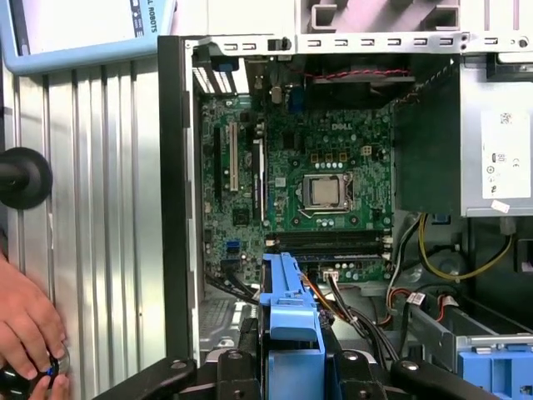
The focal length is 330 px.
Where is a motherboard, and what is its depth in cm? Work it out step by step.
Position in the image: (296, 183)
Edges: (202, 189), (391, 189)
Span in the image = 391 - 202 = 189 px
Physical span ≈ 24.5 cm
Depth = focal length × physical span / span in the image = 330 × 24.5 / 189 = 42.8 cm
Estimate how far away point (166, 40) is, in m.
0.268
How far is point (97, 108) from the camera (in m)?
0.442
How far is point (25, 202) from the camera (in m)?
0.439
